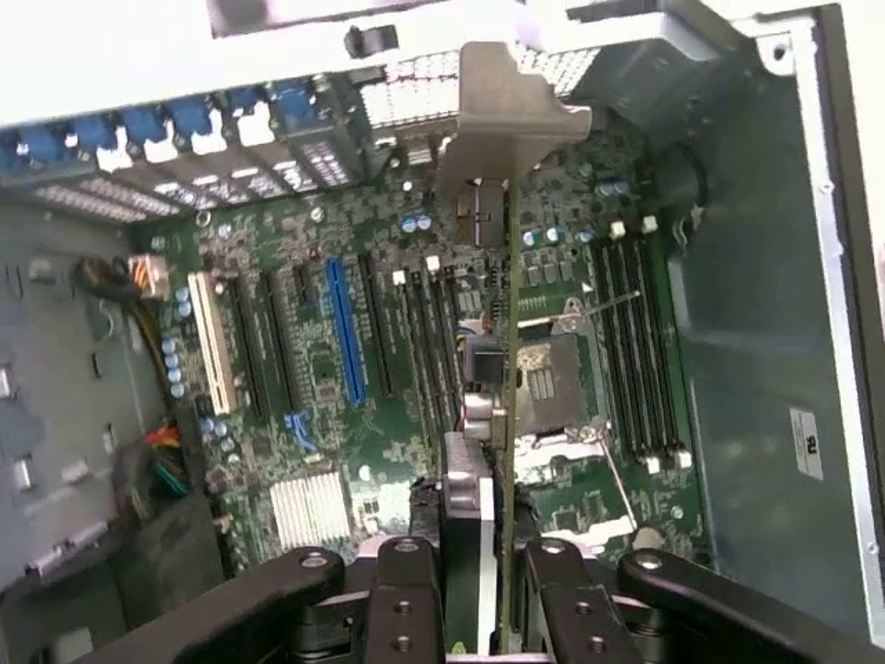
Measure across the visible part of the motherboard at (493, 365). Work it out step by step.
Actual size ≈ 30.4 cm
Endpoints: (196, 409), (674, 339)
Apparent size = sqrt((674 - 196)^2 + (409 - 339)^2) = 483 px
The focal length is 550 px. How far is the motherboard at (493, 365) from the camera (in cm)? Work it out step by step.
Depth = focal length * actual size / apparent size = 550 * 30.4 / 483 = 34.6 cm
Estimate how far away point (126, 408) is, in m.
0.30
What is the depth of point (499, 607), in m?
0.12
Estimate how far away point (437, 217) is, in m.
0.34
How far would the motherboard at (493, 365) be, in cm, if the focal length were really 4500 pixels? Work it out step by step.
Depth = focal length * actual size / apparent size = 4500 * 30.4 / 483 = 283.2 cm
